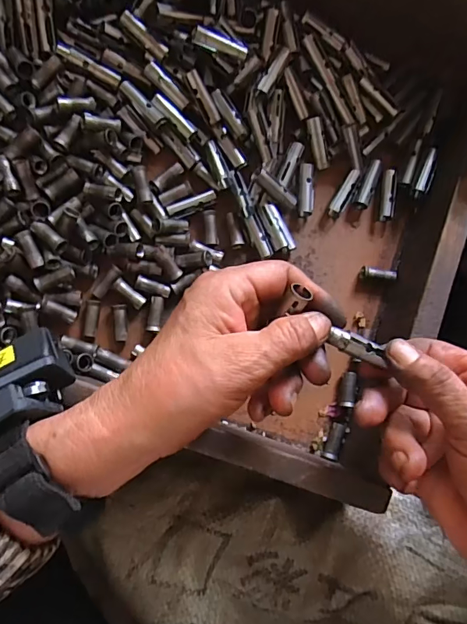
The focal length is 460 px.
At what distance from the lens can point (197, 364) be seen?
20.3 centimetres

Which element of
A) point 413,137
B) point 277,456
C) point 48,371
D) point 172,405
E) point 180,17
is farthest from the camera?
point 413,137

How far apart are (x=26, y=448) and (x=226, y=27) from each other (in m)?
0.289

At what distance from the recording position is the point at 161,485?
0.317m

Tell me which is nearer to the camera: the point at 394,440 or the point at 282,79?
the point at 394,440

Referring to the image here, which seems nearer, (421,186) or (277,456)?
(277,456)

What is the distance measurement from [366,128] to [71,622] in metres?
0.418

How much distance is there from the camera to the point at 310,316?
234mm

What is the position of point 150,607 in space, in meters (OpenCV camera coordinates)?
(-0.055, 0.197, 0.305)

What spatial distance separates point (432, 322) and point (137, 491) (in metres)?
0.225

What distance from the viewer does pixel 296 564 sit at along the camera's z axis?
0.312 metres

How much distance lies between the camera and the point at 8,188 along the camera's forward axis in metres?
0.292

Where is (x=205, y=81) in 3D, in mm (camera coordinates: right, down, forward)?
(-20, -165, 328)

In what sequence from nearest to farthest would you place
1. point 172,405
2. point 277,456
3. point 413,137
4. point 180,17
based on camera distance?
point 172,405
point 277,456
point 180,17
point 413,137

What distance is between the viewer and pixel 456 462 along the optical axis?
0.711 feet

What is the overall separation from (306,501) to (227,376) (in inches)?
6.65

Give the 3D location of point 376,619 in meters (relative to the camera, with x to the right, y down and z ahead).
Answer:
(0.096, 0.207, 0.307)

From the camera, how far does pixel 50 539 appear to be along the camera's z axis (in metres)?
0.229

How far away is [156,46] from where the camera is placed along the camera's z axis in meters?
0.312

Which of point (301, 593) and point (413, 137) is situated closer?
point (301, 593)

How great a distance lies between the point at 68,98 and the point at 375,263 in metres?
0.243

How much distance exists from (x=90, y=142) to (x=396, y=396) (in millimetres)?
254

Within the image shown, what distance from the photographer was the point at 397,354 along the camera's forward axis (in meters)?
0.238
